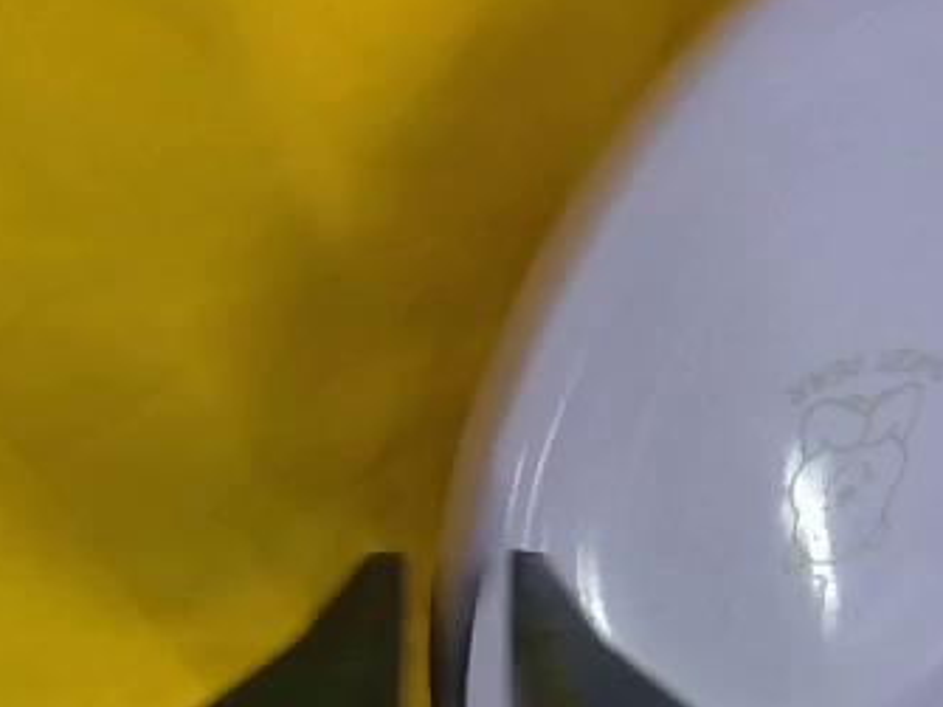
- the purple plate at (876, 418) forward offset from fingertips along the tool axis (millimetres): 40
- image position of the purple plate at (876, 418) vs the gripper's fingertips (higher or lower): higher
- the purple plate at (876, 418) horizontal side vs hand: right
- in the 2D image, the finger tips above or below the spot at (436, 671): above
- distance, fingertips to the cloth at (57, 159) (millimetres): 73
